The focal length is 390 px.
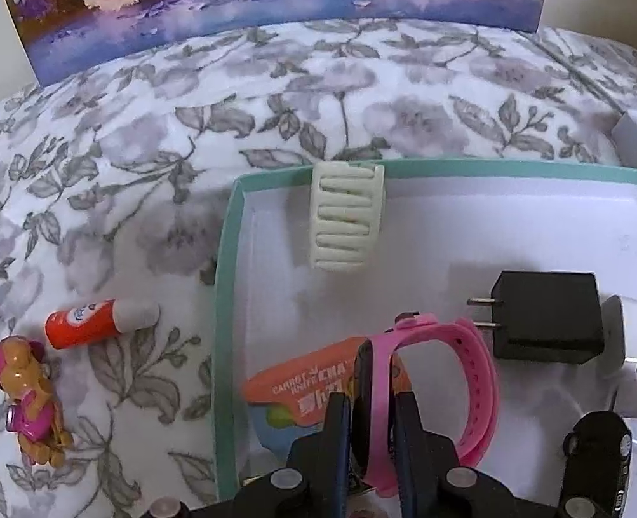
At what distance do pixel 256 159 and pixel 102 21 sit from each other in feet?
0.98

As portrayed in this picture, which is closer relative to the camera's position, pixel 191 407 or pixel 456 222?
pixel 191 407

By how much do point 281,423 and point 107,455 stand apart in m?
0.11

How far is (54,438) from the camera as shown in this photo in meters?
0.17

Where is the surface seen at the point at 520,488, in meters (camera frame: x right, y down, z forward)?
(0.093, 0.107, 0.142)

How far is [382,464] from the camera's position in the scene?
10.0 cm

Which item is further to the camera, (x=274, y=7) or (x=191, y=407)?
(x=274, y=7)

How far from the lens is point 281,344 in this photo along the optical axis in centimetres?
19.0

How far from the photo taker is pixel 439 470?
0.238ft

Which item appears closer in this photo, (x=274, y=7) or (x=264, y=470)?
(x=264, y=470)

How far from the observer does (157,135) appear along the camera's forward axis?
10.61 inches

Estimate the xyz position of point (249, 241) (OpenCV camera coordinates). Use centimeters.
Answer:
(-3.9, -1.0, 21.8)

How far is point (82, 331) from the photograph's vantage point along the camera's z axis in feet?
0.62

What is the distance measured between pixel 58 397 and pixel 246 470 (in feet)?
0.44

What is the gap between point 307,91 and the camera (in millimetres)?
280

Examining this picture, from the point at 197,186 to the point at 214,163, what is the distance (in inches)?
0.91

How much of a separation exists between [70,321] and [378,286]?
17.5 cm

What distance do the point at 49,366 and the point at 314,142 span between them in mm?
228

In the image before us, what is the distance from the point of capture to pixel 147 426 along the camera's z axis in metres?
0.18

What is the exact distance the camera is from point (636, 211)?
0.21m

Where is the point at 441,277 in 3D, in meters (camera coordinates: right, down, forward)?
(0.064, 0.009, 0.198)

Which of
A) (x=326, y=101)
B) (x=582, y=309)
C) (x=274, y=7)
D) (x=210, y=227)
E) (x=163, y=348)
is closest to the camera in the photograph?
(x=582, y=309)

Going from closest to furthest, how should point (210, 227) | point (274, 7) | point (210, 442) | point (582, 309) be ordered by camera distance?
point (582, 309), point (210, 442), point (210, 227), point (274, 7)
